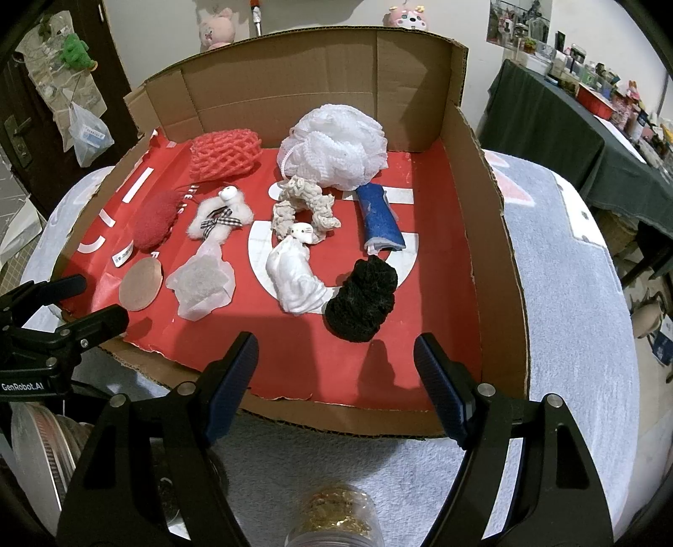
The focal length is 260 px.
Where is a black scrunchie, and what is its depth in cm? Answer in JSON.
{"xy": [364, 301], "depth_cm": 14.3}
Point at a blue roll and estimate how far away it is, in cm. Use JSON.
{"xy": [378, 221], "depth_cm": 18.7}
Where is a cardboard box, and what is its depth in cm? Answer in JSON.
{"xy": [496, 236], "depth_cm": 11.6}
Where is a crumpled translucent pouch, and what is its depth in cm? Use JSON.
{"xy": [202, 282], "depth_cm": 16.6}
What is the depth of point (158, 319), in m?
0.170
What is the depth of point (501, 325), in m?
0.102
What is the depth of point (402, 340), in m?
0.156
